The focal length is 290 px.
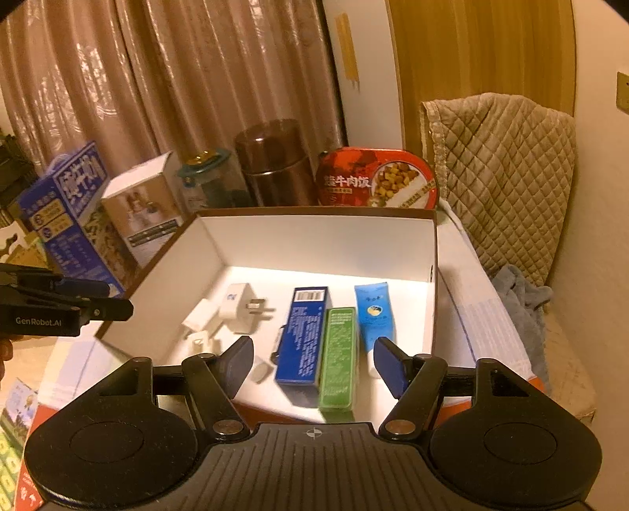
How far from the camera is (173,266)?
15.18 inches

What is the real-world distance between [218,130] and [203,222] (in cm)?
108.5

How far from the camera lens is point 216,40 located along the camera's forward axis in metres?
0.91

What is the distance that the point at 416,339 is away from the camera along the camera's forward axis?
0.33m

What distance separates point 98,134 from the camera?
3.622 feet

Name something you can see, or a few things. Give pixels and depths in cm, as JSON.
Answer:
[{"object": "blue carton", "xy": [303, 334], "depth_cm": 28.5}, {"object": "white box", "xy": [322, 252], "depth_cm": 39.9}]

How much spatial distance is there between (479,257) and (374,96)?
46.3 centimetres

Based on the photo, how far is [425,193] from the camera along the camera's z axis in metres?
0.43

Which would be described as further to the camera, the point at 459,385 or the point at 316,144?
the point at 316,144

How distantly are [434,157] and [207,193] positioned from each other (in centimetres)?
41.1

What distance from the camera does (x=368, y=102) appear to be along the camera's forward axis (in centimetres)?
70.2

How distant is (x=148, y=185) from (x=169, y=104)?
99.3 cm

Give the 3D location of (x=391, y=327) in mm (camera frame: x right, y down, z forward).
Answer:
(91, 64, 333)

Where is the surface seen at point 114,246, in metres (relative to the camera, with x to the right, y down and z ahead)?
(-0.384, -0.050, 0.473)

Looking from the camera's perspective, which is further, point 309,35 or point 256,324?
point 309,35

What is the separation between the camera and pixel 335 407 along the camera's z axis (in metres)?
0.23

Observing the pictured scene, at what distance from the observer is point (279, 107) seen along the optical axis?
1.14m
